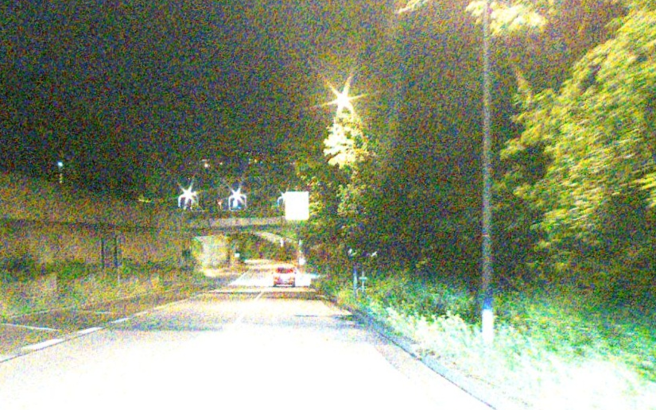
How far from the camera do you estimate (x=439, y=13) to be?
94.5ft

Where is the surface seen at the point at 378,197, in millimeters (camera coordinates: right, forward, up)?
(1714, 44022, 226)

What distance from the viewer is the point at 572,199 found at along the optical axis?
16208 millimetres

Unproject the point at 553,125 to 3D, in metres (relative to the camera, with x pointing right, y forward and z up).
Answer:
(3.27, 18.77, 1.09)

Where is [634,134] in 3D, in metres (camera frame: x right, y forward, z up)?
(3.85, 16.28, 0.84)

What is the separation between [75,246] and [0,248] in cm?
2014

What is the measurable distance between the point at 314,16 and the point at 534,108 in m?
46.2

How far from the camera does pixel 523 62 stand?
25931 mm

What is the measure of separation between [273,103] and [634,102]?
50265 millimetres

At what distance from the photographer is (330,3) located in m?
68.5

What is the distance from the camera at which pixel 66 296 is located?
4875cm

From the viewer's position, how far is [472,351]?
18.4 m

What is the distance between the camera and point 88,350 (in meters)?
24.1

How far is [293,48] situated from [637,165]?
5359 centimetres

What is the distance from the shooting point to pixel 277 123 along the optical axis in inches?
2644

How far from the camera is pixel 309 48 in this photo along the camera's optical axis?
6862 centimetres

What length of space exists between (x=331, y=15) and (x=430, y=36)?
117 feet
